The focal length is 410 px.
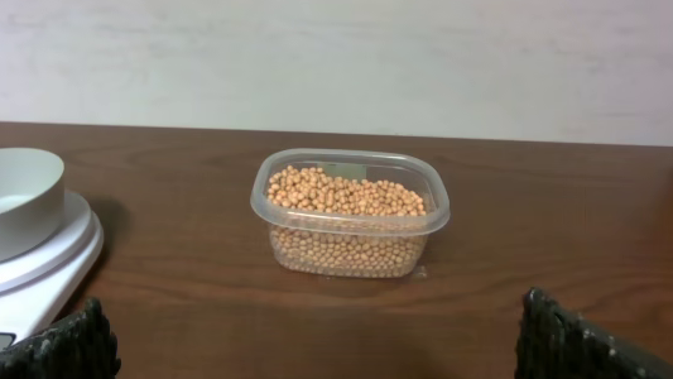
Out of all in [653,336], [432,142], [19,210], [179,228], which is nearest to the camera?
[19,210]

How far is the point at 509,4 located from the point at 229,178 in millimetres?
423

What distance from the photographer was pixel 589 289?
36.5 centimetres

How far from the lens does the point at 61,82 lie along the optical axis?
56.1 cm

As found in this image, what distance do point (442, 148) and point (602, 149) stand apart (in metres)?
0.249

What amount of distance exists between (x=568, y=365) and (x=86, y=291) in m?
0.349

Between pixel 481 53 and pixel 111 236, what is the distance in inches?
20.28

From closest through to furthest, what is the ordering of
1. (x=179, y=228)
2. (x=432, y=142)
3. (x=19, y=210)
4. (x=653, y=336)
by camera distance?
1. (x=19, y=210)
2. (x=653, y=336)
3. (x=179, y=228)
4. (x=432, y=142)

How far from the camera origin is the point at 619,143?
66.0 centimetres

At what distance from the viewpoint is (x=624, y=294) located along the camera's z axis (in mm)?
364

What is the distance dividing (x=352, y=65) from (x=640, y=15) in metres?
0.379

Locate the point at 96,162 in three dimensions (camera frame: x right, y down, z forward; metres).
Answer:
(-0.311, -0.035, 0.509)

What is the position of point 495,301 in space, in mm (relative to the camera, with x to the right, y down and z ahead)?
(130, 92, 344)

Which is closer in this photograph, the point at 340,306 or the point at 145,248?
the point at 340,306

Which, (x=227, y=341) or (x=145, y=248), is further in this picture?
(x=145, y=248)

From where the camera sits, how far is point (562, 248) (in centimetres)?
41.6

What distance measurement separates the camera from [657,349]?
1.030 ft

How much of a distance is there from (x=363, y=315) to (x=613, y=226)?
315mm

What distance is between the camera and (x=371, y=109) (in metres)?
0.609

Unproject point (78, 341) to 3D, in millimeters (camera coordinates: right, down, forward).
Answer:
(-53, 31, 80)

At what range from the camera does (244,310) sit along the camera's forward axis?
31.3cm

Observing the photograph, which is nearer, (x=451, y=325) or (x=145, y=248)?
(x=451, y=325)

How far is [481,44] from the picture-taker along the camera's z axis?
0.572 m
